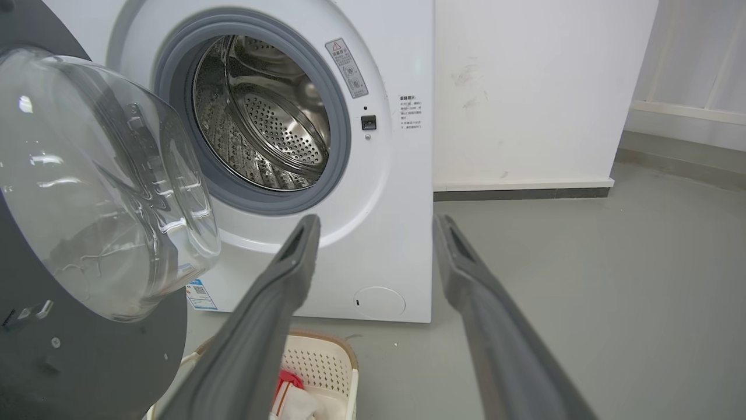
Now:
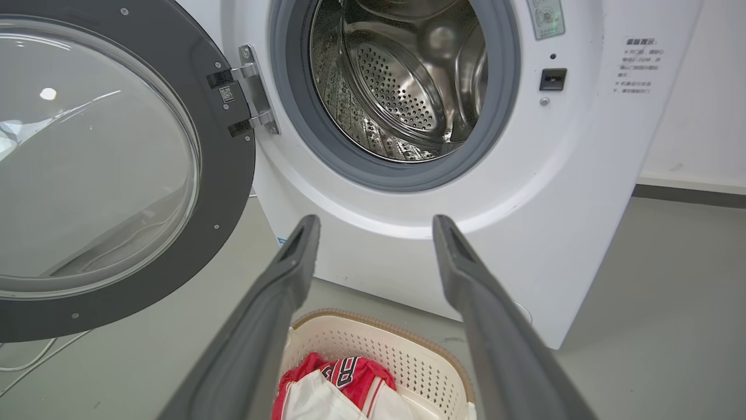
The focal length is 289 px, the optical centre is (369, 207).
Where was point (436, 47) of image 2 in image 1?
[312, 97]
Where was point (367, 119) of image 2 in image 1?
[260, 158]
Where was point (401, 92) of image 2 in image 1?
[288, 133]
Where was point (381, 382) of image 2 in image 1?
[289, 385]
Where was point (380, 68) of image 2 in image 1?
[267, 114]
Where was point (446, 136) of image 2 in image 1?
hidden
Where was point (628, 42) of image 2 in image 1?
[401, 98]
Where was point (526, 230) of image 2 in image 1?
[380, 229]
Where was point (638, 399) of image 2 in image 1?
hidden
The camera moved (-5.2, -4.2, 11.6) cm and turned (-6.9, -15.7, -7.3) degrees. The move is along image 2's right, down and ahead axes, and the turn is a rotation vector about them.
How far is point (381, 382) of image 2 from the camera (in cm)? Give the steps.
Match in image 1: (289, 385)
Lens distortion: small
Without the rotation = (289, 385) rotated by (6.9, 15.7, 7.3) degrees = (355, 328)
Parallax in y = 328 - 382 = -54 px
Pixels from centre = 328 - 207 = 121 px
Depth = (focal length * move down - pixels from centre * move ahead) / parallax = (289 * (-4.2) - 121 * 11.6) / (-54) = (-1213.8 - 1403.6) / (-54) = -2617.4 / (-54) = 48.5 cm
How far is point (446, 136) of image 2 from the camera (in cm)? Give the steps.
Match in image 1: hidden, so can't triangulate
Depth ~ 76.9 cm
